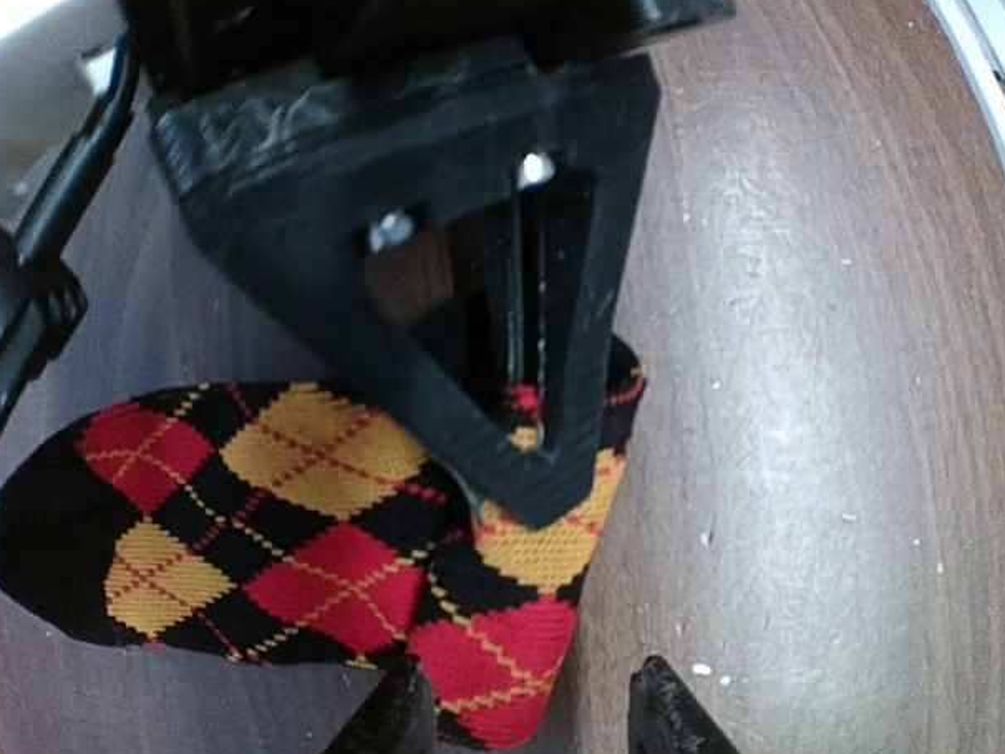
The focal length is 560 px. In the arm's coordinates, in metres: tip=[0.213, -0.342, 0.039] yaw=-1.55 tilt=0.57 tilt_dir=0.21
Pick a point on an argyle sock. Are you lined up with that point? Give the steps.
Argyle sock: at (242, 522)
Where the gripper would land: (535, 669)
Offset right in the image: about -0.075 m
Offset up in the image: about 0.025 m
Image right, in the arm's axes = (cos(yaw), sin(yaw)) = (cos(-1.55), sin(-1.55)) = (0.021, -1.000)
Image up, in the arm's axes = (-sin(yaw), cos(yaw)) = (1.000, 0.021)
Move = offset right * image right + offset up * image up = -0.075 * (0.021, -1.000) + 0.025 * (1.000, 0.021) = (0.023, 0.076) m
Target = tip + move = (0.213, -0.342) + (0.023, 0.076) = (0.236, -0.266) m
Length of the move = sqrt(0.023^2 + 0.076^2) = 0.079 m
Lined up (within 0.02 m)? 0.079 >= 0.02, so no
